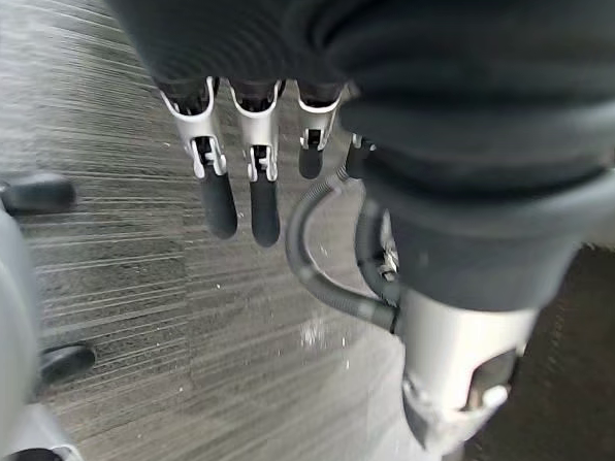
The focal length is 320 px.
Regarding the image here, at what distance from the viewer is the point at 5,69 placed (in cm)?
47.8

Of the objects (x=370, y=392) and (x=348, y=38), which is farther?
(x=370, y=392)

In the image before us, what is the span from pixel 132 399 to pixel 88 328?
176mm

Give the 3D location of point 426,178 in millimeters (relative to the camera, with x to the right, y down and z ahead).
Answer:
(24, -11, 66)

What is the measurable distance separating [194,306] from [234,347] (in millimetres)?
155

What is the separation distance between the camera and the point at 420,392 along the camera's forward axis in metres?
0.089

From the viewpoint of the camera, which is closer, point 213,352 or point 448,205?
point 448,205

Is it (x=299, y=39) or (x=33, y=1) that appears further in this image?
(x=33, y=1)

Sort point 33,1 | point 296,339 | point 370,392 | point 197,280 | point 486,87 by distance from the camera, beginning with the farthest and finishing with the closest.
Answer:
point 370,392 > point 296,339 > point 197,280 > point 33,1 > point 486,87

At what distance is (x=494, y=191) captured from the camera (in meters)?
0.061

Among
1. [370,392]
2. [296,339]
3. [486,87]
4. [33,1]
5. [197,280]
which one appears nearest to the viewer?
[486,87]

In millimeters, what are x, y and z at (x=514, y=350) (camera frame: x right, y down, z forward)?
(50, 29, 77)

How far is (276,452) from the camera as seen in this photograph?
34.79 inches

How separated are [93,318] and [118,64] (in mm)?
450

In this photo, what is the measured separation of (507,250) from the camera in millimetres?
65

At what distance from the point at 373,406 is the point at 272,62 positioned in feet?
4.281

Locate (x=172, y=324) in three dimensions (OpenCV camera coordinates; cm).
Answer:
(-28.1, 19.7, 66.6)

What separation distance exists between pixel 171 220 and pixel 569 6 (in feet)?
2.227

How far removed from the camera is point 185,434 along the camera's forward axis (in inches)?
27.76

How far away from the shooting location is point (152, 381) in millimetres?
648

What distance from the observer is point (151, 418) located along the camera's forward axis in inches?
25.67

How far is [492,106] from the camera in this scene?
0.175 feet

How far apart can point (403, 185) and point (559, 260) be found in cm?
3.6
